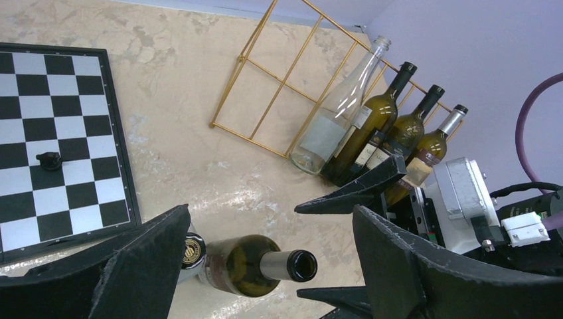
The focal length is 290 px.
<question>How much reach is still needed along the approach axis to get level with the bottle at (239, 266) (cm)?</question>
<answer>about 4.7 cm</answer>
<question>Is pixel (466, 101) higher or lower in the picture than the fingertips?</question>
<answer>higher</answer>
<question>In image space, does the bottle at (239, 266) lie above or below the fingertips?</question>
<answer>below</answer>
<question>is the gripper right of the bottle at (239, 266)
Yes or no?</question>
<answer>yes</answer>
